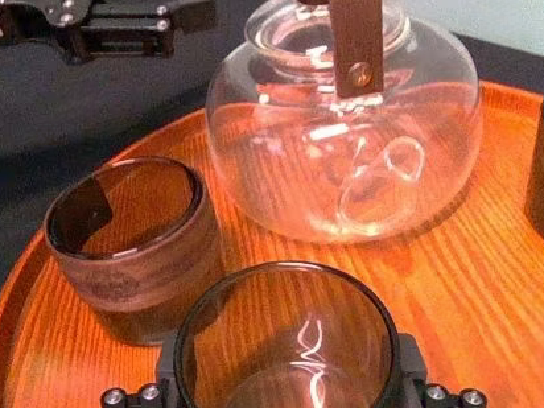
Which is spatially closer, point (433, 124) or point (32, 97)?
point (433, 124)

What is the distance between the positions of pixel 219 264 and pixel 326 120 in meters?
0.081

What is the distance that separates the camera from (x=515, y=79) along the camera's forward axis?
0.365 metres

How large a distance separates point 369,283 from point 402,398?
0.085 m

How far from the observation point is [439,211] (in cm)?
26.9

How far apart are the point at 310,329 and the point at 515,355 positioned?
8.2 cm

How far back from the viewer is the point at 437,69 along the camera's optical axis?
24.1 centimetres

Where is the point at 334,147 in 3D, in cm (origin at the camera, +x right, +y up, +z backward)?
(2.7, 2.5, -22.4)

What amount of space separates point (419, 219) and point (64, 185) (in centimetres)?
23.7

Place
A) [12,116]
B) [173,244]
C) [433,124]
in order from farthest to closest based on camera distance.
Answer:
[12,116] → [433,124] → [173,244]

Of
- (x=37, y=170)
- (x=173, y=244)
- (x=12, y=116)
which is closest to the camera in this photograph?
(x=173, y=244)

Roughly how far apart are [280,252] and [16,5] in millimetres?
173

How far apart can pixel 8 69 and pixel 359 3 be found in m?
0.470

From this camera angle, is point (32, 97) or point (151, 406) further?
point (32, 97)

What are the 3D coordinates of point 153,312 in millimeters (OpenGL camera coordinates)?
(-50, -45, -219)

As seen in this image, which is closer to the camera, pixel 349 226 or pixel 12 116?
pixel 349 226

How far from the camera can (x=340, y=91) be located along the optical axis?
0.209 meters

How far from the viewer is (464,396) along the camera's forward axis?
14.9 cm

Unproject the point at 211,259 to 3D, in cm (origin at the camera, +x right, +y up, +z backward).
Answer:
(-2.6, -2.4, -22.9)

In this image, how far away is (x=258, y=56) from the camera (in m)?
0.249

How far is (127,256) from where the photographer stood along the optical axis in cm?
20.0

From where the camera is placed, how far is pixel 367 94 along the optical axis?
21.1 cm

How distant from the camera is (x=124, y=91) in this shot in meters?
0.449
